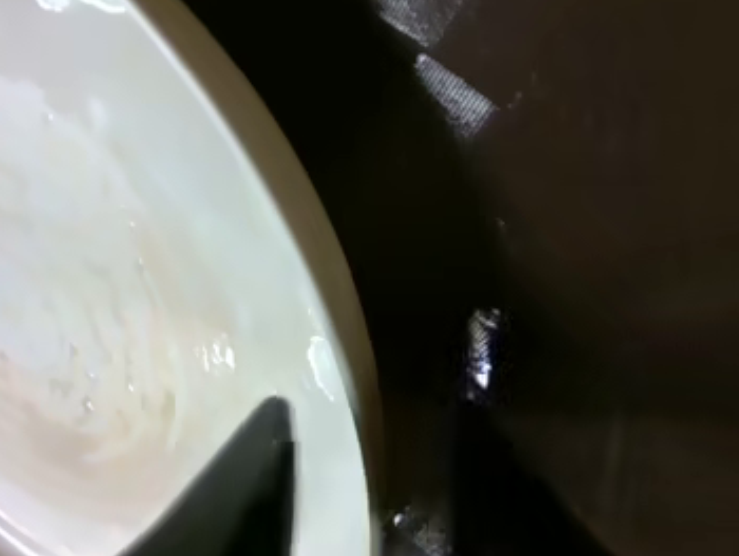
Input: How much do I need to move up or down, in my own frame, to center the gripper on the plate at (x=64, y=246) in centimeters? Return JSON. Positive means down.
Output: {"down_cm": -1.3}
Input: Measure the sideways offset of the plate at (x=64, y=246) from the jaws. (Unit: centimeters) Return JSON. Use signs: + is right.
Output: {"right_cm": -5.1}
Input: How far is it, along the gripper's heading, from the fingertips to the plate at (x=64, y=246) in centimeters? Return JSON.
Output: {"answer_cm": 2.7}
